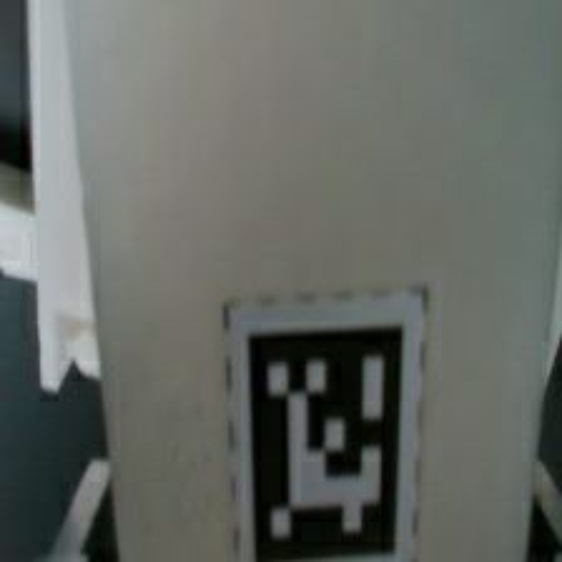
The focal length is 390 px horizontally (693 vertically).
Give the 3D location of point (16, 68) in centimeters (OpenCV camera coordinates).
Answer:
(-14.3, -6.2, 21.1)

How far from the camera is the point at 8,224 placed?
0.194 metres

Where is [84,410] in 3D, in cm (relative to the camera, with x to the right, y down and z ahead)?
(-13.0, 4.8, 25.7)

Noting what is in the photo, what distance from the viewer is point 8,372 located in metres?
0.252

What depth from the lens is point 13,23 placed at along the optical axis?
0.205 metres

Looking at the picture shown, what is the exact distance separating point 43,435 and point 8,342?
0.041 metres

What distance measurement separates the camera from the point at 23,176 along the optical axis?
0.209 metres

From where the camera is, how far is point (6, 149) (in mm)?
217

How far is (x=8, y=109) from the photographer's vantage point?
21.5 centimetres

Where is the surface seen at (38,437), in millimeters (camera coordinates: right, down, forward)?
(-163, 60, 263)

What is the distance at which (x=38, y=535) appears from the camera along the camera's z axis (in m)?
0.278

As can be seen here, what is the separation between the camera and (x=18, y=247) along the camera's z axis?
197 millimetres

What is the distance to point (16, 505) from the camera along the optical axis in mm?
274
